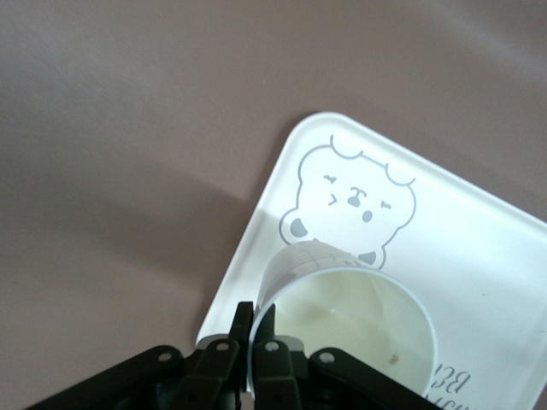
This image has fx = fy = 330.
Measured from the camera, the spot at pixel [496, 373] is thirty centimetres away.
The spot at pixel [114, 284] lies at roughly twenty-four centimetres from the camera.
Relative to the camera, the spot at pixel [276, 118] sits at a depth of twenty-four centimetres.
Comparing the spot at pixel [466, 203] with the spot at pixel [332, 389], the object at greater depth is the spot at pixel [466, 203].
